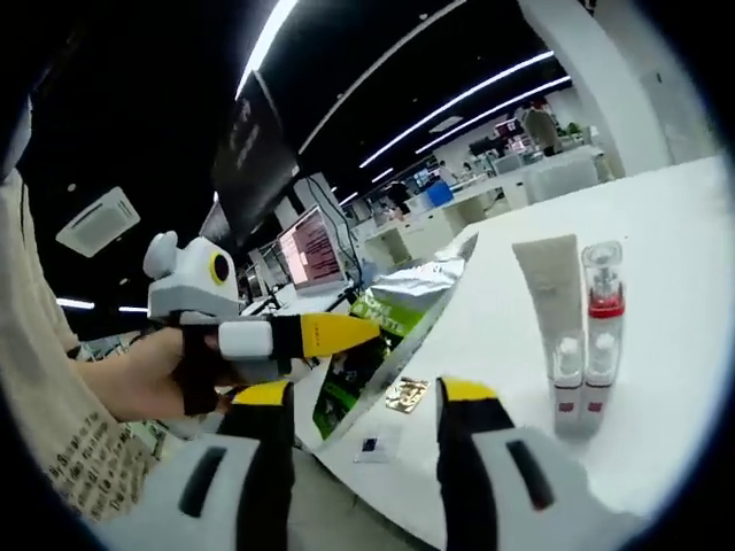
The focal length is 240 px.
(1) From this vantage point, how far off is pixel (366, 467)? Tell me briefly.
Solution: The estimated depth of pixel (366, 467) from the camera is 9.3 inches.
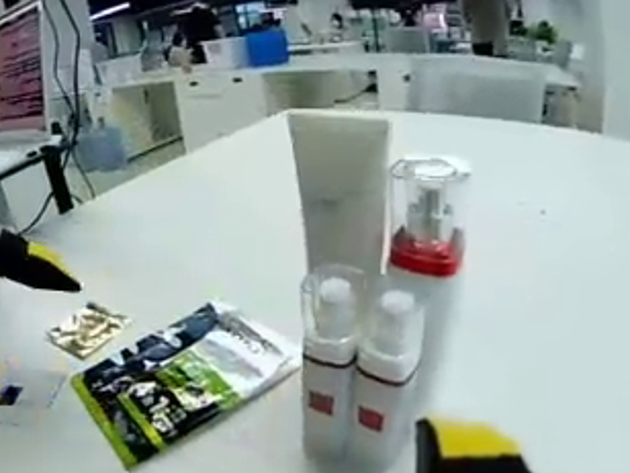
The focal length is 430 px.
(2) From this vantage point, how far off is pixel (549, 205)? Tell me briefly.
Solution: The estimated depth of pixel (549, 205) from the camera is 21.7 inches.
